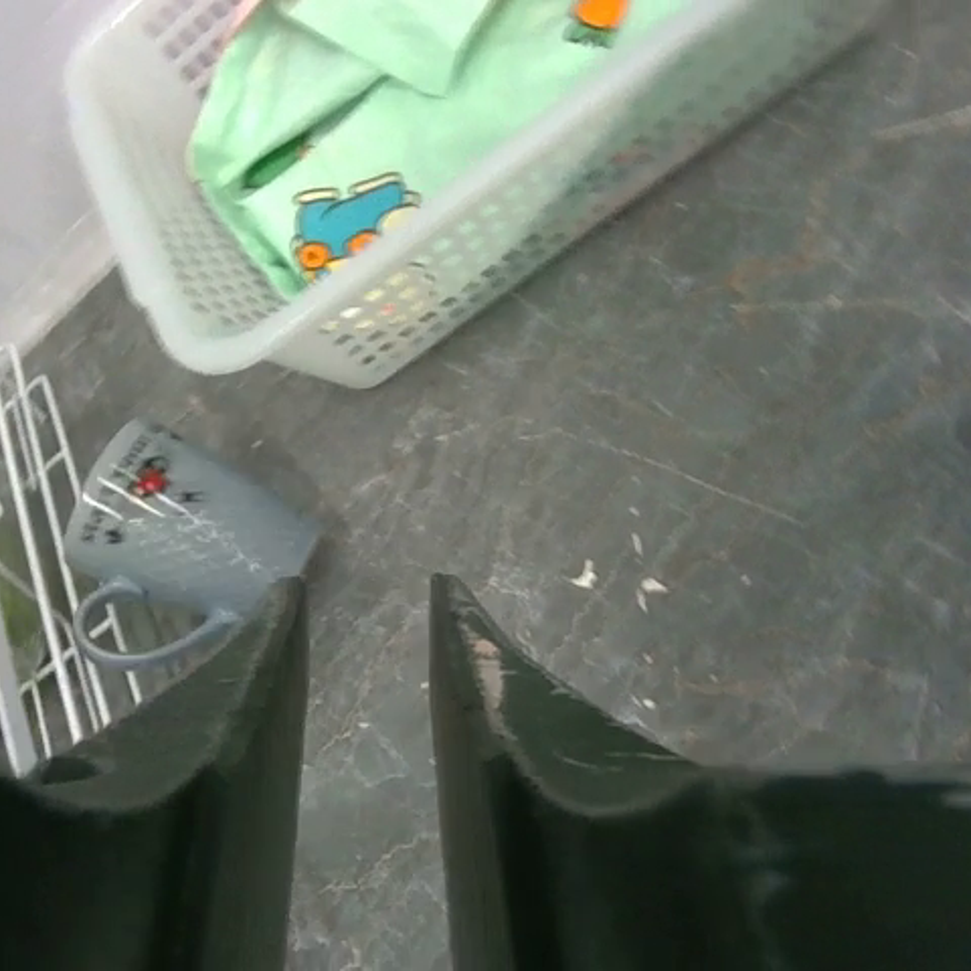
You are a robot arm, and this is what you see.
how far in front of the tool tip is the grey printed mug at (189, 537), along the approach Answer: Roughly 107 mm ahead of the tips.
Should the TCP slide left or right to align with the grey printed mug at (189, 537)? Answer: From what I can see, left.
